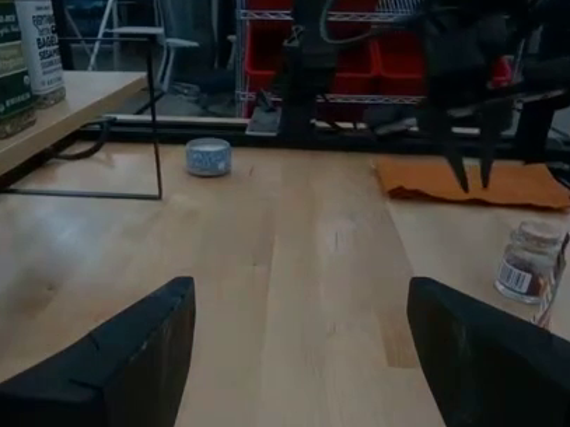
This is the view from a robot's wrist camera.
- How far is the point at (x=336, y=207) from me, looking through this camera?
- approx. 21.8 in
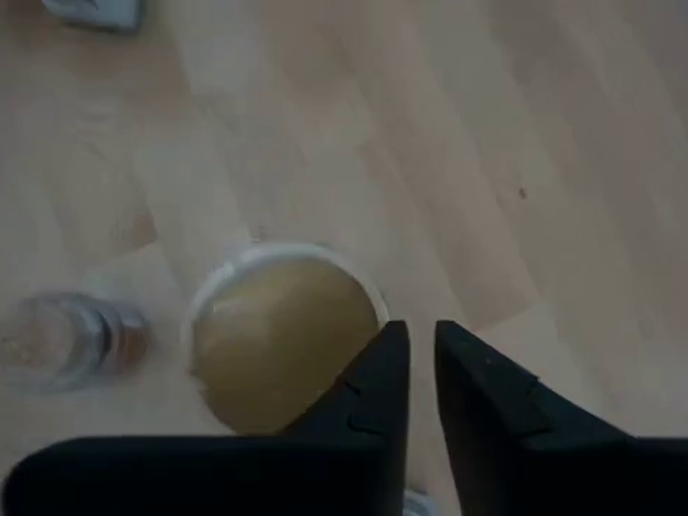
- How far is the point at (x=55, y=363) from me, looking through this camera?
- approx. 7.0 in
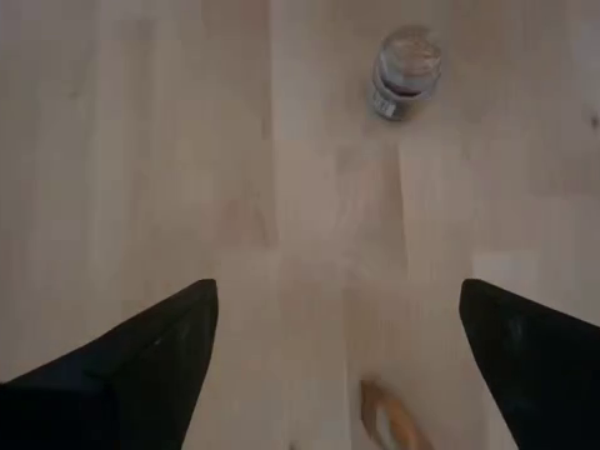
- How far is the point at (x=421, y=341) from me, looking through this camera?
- approx. 10.8 in
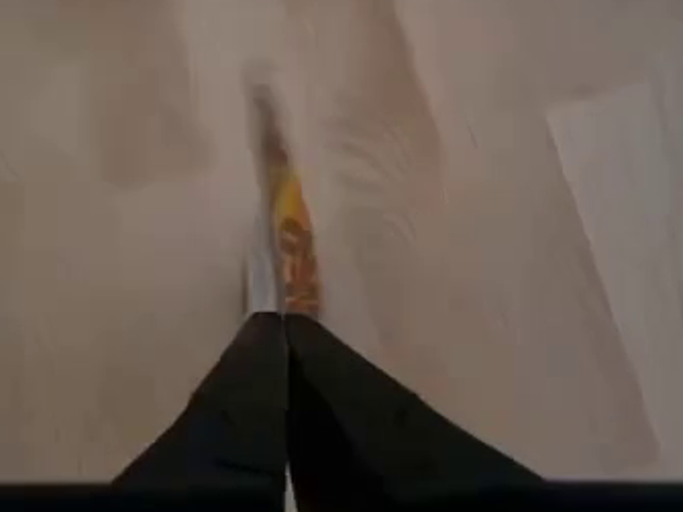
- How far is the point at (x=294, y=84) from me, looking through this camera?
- approx. 10.6 in
